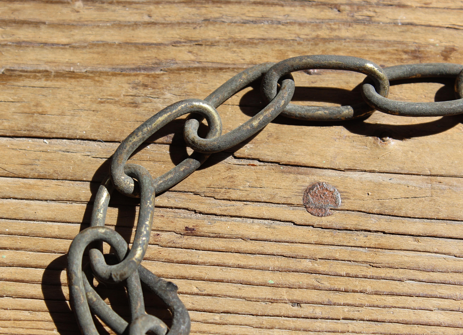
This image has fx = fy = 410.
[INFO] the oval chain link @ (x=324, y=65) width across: 16 mm
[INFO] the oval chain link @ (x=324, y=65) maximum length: 32 mm
